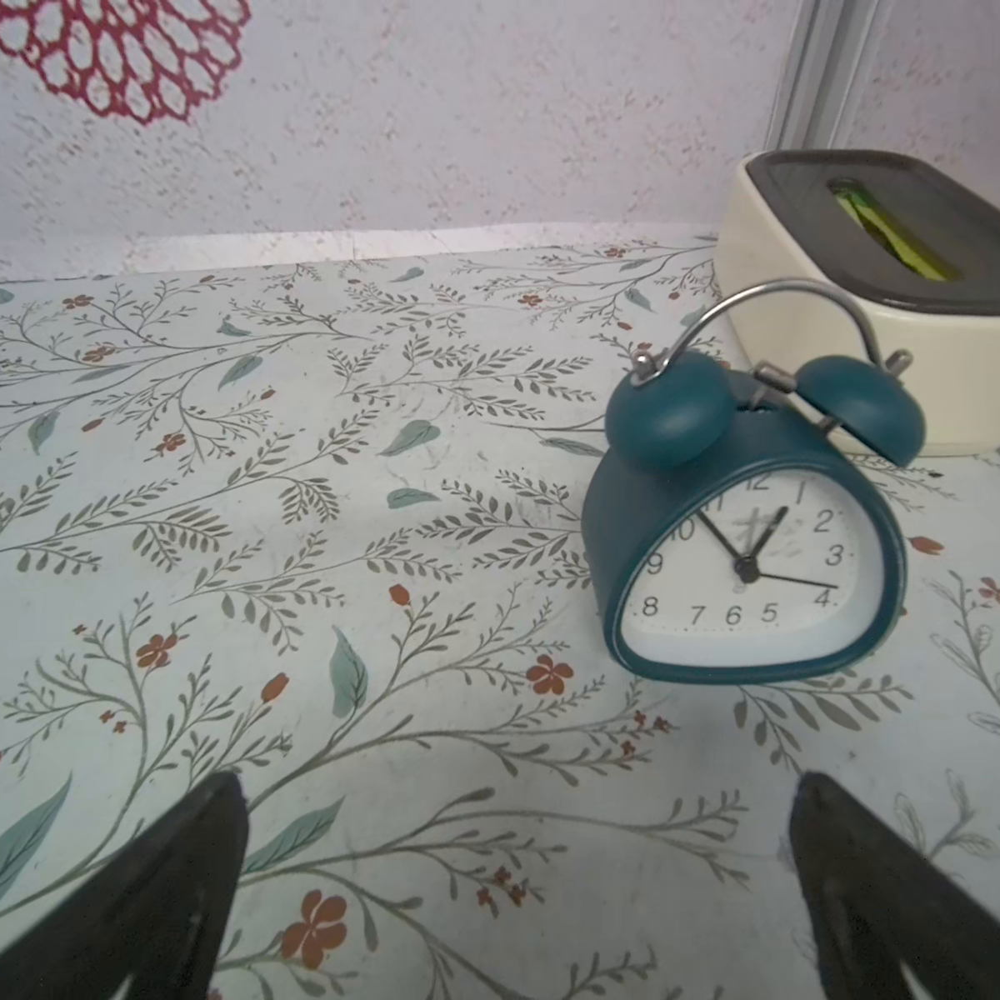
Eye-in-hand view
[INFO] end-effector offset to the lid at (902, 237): Right by 18.8 cm; up by 6.8 cm; forward by 24.0 cm.
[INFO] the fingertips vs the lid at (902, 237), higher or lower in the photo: Lower.
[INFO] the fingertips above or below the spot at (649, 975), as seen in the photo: Above.
